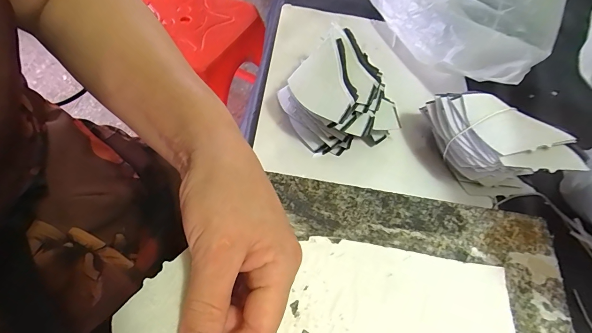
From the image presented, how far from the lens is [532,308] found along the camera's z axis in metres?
0.270

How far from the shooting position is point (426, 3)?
40.7 centimetres

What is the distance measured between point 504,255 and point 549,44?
24.9cm

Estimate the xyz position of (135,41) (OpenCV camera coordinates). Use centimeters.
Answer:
(-11.9, -9.3, 24.4)

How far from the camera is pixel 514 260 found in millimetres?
288

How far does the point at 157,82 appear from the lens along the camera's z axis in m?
0.223

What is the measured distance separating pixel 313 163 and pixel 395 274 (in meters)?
0.140

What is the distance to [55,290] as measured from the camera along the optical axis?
28.6cm

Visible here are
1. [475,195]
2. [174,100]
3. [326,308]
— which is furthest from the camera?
[475,195]

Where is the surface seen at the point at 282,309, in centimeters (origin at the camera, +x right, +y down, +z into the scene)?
(-0.7, 7.7, 17.7)

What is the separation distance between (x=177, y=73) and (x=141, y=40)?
0.043 metres

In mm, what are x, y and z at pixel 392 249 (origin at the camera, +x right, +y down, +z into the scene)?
(84, 72, 287)

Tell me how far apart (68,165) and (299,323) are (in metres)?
0.272

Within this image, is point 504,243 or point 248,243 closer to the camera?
point 248,243

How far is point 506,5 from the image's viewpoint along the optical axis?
0.391 meters

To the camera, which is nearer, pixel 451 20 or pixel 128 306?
pixel 128 306

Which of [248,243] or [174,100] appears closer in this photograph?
[248,243]

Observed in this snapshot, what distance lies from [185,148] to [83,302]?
0.216 metres

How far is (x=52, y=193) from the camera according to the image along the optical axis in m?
0.305

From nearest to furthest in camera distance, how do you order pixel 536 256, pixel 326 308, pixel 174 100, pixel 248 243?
pixel 248 243, pixel 174 100, pixel 326 308, pixel 536 256

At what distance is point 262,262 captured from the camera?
18.3 cm

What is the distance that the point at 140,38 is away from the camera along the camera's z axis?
247 millimetres

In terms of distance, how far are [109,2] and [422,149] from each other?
335mm
